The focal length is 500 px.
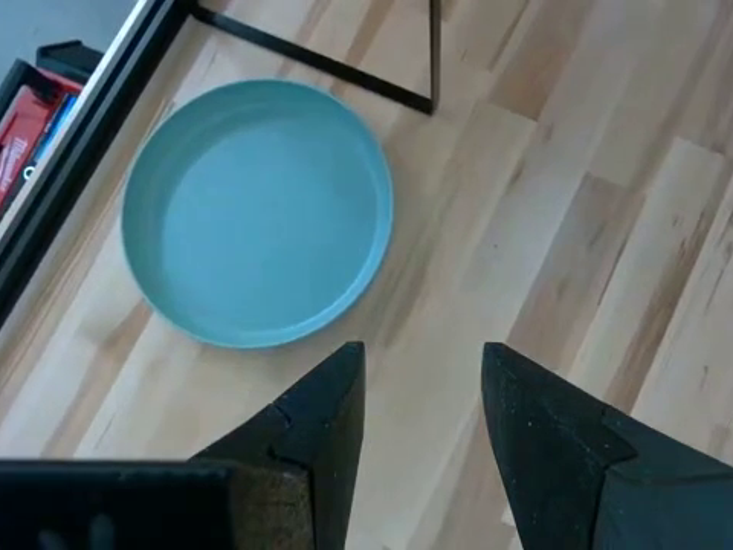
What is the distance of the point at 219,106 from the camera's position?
355mm

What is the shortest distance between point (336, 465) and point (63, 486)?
0.040 meters

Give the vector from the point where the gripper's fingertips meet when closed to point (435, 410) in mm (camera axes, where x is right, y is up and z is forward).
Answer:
(31, -67, 207)

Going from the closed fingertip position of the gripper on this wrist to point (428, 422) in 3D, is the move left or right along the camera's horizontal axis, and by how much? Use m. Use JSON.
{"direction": "right", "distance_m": 0.026}

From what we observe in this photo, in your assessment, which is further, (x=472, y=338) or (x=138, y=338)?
(x=138, y=338)

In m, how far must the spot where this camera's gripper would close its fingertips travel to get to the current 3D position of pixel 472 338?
0.220

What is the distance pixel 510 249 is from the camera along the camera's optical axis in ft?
1.077

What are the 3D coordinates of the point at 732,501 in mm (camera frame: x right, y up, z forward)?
(31, -19, 40)

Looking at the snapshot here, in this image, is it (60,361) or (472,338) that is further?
(60,361)

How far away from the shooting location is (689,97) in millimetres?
332

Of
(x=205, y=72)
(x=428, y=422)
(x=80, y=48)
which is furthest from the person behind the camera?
(x=80, y=48)

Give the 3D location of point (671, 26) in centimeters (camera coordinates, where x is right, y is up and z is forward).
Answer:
(21.8, 17.7, 34.3)

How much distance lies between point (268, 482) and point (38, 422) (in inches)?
15.11

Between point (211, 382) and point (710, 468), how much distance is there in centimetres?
31.9

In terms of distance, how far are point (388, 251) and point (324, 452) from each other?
27.9 centimetres

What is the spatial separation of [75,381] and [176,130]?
188 millimetres

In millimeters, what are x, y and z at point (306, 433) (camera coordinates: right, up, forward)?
(-8, -21, 65)

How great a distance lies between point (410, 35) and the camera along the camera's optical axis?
36.4cm

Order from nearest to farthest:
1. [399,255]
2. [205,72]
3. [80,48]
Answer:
[399,255], [205,72], [80,48]

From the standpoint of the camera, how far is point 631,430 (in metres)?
0.066

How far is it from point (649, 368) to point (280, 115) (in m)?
0.303

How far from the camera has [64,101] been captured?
91.0 cm

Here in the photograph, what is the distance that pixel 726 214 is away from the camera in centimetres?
31.6

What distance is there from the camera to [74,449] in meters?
0.338

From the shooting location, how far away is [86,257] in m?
0.362

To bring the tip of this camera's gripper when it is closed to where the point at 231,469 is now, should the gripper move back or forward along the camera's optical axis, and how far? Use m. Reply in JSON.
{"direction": "back", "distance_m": 0.074}
